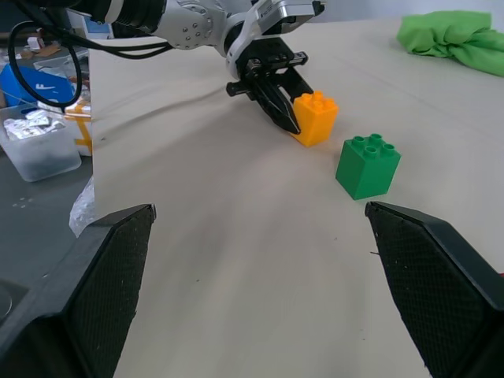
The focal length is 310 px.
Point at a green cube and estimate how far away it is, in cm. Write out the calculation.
Pixel: (368, 164)
Edges: (340, 158), (393, 175)
Span in pixels = √((393 − 340)² + (175 − 158)²) = 56 px
Actual span ≈ 4.3 cm
Distance from the camera = focal length × actual span / span in pixels = 310 × 4.3 / 56 = 23.8 cm
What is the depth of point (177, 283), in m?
0.190
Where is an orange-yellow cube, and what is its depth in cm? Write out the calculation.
Pixel: (316, 110)
Edges: (314, 144), (316, 92)
Span in pixels = √((316 − 314)² + (144 − 92)²) = 52 px
Actual span ≈ 5.1 cm
Distance from the camera = focal length × actual span / span in pixels = 310 × 5.1 / 52 = 30.4 cm
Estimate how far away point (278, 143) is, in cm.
31.4
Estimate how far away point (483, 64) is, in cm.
50.5
